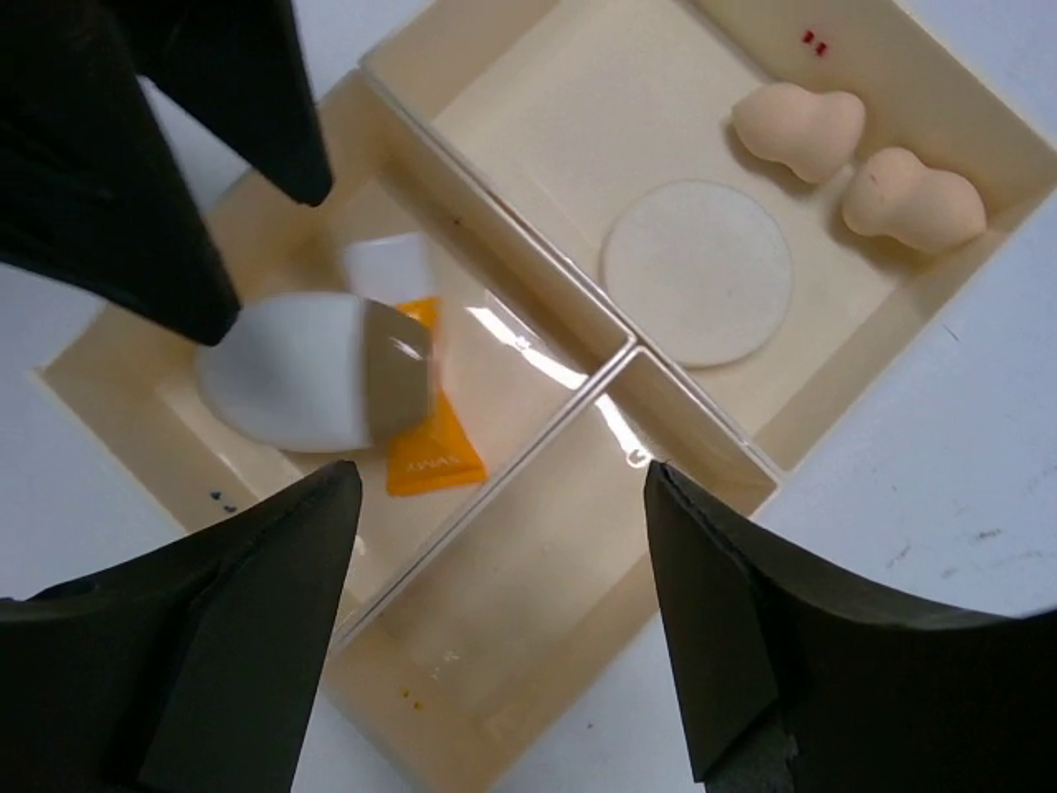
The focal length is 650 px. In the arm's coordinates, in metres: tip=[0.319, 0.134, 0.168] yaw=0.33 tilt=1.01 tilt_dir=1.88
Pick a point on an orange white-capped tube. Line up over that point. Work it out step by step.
Orange white-capped tube: at (426, 446)
Where the gripper would land: (506, 480)
Offset right in the picture ~ -0.034 m
Offset up in the picture ~ 0.014 m
Picture right, in the arm's axes = (cos(yaw), sin(yaw)) = (cos(0.33), sin(0.33)) = (0.946, 0.324)
Picture up, in the arm's axes = (-sin(yaw), cos(yaw)) = (-0.324, 0.946)
Move = offset right * picture right + offset up * picture up = -0.034 * (0.946, 0.324) + 0.014 * (-0.324, 0.946) = (-0.037, 0.002) m
New position = tip + move = (0.319, 0.134) + (-0.037, 0.002) = (0.282, 0.136) m
Length of the move = sqrt((-0.037)**2 + 0.002**2) = 0.037 m
Lined up to begin with (within 0.02 m)? 0.037 >= 0.02, so no
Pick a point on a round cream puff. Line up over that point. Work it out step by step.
Round cream puff: at (697, 271)
Where the gripper would land: (506, 480)
Offset right in the picture ~ 0.086 m
Offset up in the picture ~ 0.094 m
Picture right, in the arm's axes = (cos(yaw), sin(yaw)) = (cos(0.33), sin(0.33)) = (0.946, 0.324)
Picture up, in the arm's axes = (-sin(yaw), cos(yaw)) = (-0.324, 0.946)
Move = offset right * picture right + offset up * picture up = 0.086 * (0.946, 0.324) + 0.094 * (-0.324, 0.946) = (0.051, 0.117) m
New position = tip + move = (0.319, 0.134) + (0.051, 0.117) = (0.370, 0.251) m
Length of the move = sqrt(0.051**2 + 0.117**2) = 0.128 m
Lined up to begin with (within 0.02 m)? 0.128 >= 0.02, so no
